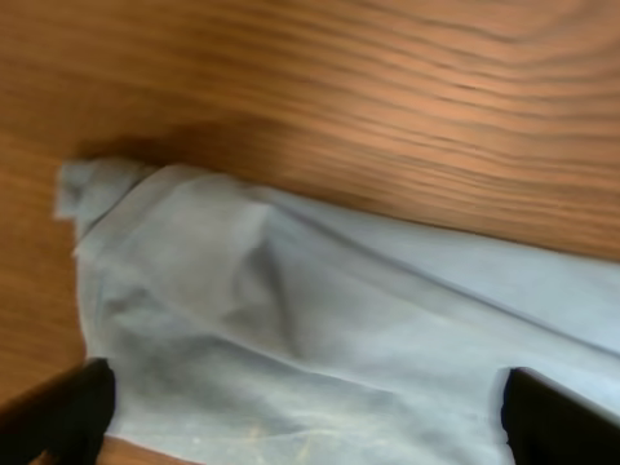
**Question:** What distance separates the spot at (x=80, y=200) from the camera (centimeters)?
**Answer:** Somewhere near 19.9 cm.

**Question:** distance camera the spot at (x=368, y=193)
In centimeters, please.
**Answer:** 19.5 cm, roughly.

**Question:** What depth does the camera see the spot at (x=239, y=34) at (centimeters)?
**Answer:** Approximately 17.8 cm.

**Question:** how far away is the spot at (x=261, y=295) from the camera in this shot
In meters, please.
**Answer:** It's roughly 0.209 m from the lens.

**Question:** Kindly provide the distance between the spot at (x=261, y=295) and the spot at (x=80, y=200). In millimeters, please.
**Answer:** About 97 mm.

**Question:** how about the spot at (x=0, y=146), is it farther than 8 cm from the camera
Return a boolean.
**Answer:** true

